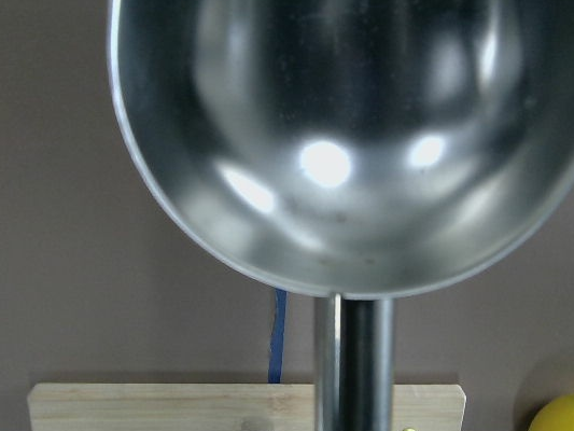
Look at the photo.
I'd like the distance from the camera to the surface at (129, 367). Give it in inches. Looks like 15 in.
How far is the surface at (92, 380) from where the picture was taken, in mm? Close to 378 mm.
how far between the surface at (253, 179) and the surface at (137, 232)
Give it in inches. About 10 in, straight-line.
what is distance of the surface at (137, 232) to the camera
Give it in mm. 345 mm, roughly.
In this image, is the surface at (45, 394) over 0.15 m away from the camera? yes
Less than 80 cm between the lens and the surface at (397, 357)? yes
